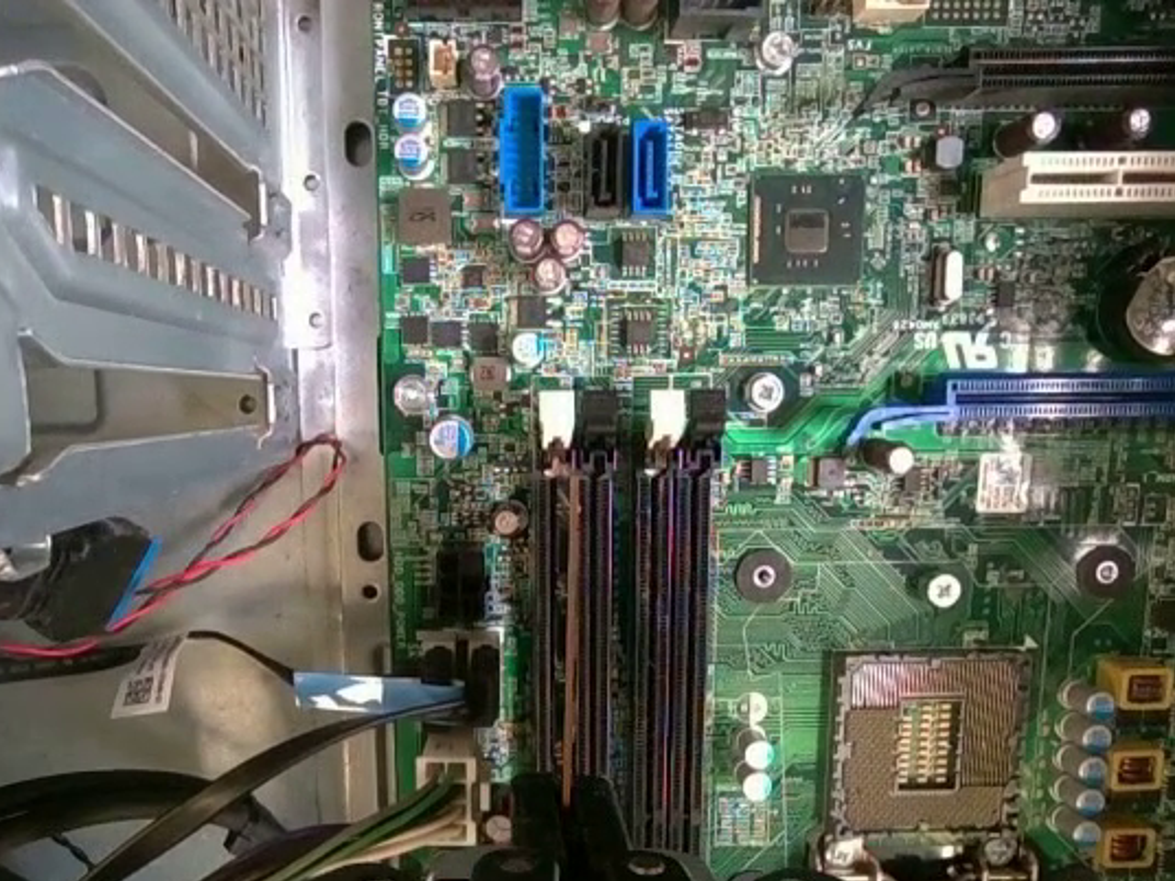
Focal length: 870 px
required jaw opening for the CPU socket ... 41 mm
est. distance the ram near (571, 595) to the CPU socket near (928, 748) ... 89 mm
